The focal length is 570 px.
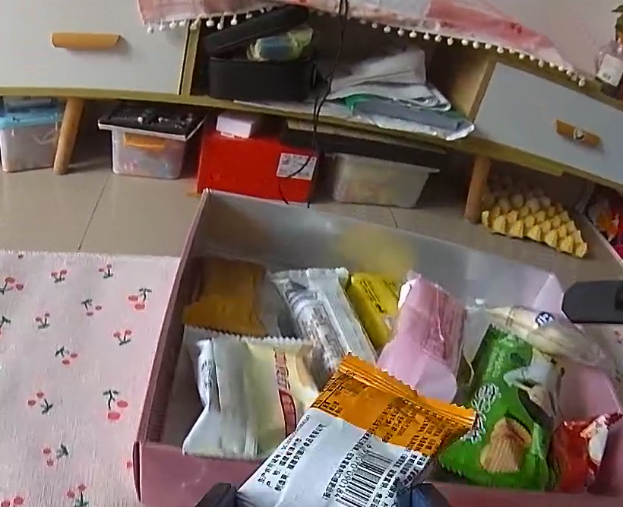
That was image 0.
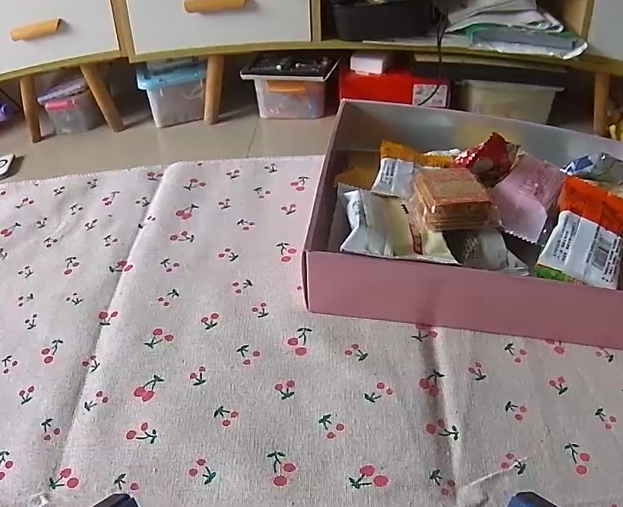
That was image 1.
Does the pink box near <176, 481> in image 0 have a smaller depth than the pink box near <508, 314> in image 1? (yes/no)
Yes.
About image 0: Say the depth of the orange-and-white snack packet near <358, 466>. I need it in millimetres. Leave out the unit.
138
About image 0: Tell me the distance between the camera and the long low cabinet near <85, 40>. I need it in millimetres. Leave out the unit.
855
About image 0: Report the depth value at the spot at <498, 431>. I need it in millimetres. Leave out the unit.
239
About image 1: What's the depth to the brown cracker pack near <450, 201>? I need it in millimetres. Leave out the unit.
301
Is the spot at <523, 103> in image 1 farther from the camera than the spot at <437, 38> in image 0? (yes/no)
Yes.
